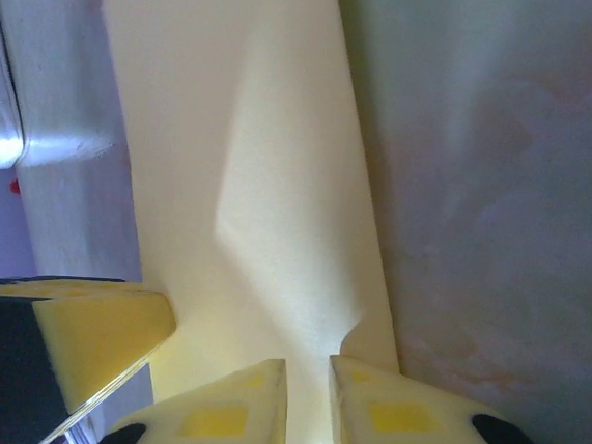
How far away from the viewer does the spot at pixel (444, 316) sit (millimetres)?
74 millimetres
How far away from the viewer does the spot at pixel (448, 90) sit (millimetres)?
65 millimetres
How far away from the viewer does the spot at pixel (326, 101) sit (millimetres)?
84 millimetres
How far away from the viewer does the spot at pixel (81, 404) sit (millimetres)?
118 millimetres
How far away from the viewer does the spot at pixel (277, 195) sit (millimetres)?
101 millimetres
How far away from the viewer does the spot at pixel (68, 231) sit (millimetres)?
335 millimetres
